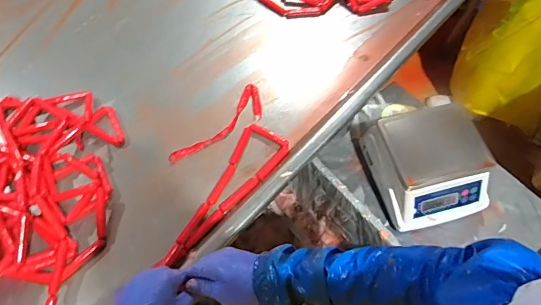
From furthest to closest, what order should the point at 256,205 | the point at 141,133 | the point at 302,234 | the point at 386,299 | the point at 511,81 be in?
the point at 511,81
the point at 302,234
the point at 141,133
the point at 256,205
the point at 386,299

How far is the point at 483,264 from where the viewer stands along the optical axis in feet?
1.30

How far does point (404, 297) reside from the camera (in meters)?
0.46

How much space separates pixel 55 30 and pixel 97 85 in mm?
265

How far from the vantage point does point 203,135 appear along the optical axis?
2.860 feet

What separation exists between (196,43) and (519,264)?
85.3cm

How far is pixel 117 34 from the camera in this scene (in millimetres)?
1010

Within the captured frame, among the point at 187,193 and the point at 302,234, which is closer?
the point at 187,193

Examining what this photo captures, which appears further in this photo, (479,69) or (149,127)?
(479,69)

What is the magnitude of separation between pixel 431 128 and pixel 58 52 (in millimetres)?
921

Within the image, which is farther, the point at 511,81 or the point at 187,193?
the point at 511,81

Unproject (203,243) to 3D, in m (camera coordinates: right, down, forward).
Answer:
(-0.125, 0.168, 0.734)

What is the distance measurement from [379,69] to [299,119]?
235mm

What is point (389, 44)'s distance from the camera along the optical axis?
101.3 centimetres

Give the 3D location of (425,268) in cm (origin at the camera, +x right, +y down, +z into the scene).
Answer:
(17.8, 13.3, 45.7)

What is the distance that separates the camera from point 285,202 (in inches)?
44.38

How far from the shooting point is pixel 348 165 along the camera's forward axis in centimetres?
101.6

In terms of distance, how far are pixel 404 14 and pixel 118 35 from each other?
762 mm

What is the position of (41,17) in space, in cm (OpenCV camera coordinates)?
(-64.2, -37.7, 109.4)

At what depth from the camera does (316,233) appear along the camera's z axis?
3.572 feet

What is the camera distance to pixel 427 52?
1.97m

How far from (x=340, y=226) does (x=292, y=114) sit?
0.31 m

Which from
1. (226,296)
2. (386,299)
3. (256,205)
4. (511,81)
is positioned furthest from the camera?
(511,81)
